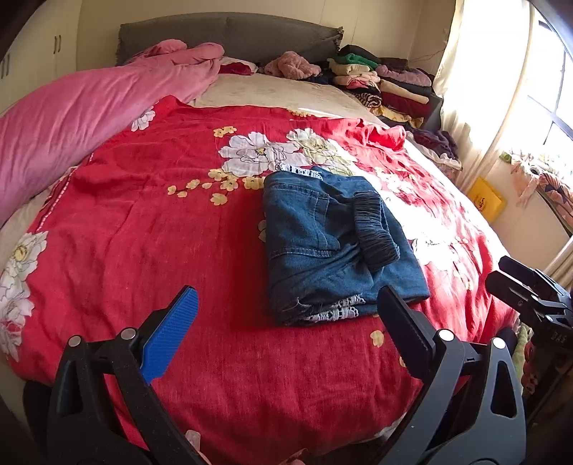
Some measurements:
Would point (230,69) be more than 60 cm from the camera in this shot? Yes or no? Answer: Yes.
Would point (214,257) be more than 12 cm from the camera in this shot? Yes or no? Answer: Yes.
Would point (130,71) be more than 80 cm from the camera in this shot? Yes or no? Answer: No.
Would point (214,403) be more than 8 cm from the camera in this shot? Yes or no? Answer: Yes.
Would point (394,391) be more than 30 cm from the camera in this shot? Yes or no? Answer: No.
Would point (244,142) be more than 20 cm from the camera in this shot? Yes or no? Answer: Yes.
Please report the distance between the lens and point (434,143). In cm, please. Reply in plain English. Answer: The depth is 131.0 cm.
